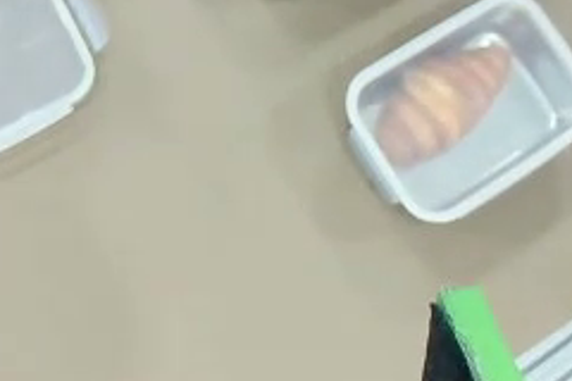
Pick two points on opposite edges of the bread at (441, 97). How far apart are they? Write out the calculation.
True size ≈ 7.0 cm
Endpoints: (411, 67), (471, 128)
Size in the image = sqrt((471 - 411)^2 + (128 - 67)^2) = 86 px
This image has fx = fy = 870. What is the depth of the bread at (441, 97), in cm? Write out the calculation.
Distance = focal length * true size / size in the image = 870 * 7.0 / 86 = 70.8 cm
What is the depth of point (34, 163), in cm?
69.5
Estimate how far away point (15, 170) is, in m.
0.693
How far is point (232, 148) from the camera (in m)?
0.698
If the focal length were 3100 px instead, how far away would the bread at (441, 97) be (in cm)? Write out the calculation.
Distance = focal length * true size / size in the image = 3100 * 7.0 / 86 = 252.3 cm
